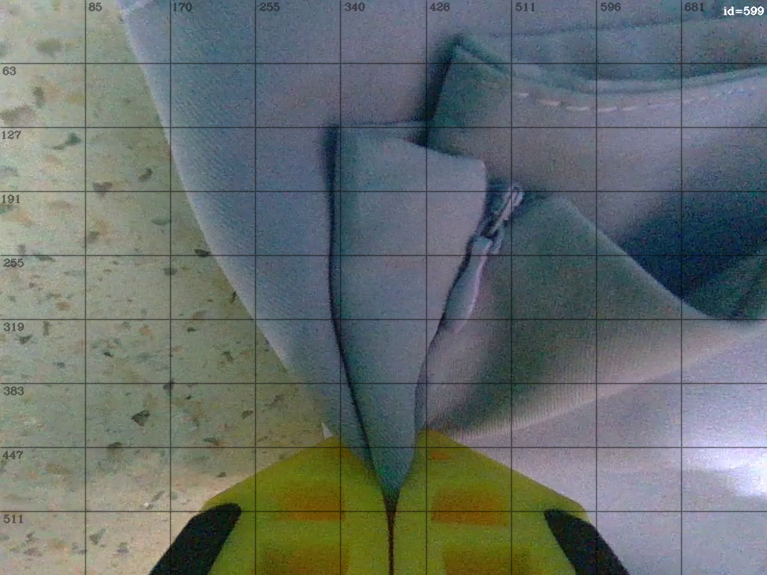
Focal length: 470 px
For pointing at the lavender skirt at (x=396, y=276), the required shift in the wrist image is up.
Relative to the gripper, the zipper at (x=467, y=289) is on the right.
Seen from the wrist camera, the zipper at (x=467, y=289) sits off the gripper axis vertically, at 0.034 metres up.
